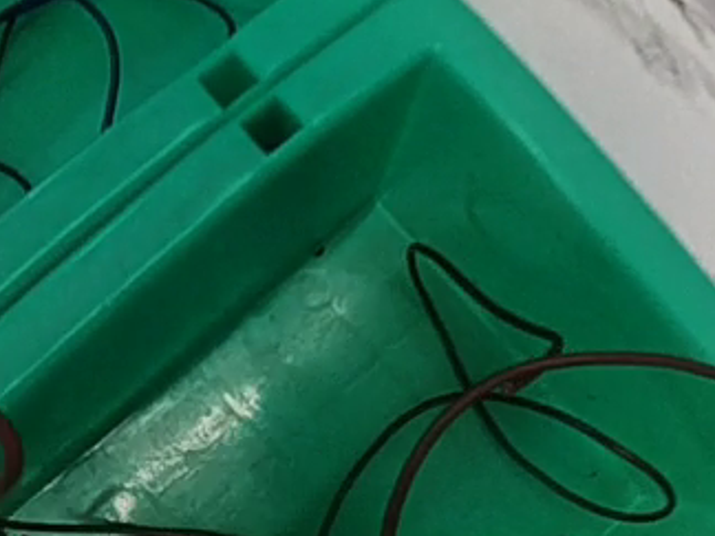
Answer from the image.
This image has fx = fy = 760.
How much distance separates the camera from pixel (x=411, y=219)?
168 millimeters
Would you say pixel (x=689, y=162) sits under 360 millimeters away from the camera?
yes
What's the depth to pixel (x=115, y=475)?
165 millimeters
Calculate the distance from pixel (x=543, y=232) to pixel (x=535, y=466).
76 millimeters
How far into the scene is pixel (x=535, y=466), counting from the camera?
172 millimeters
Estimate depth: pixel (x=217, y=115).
102 millimeters
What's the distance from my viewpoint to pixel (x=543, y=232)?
118 millimeters
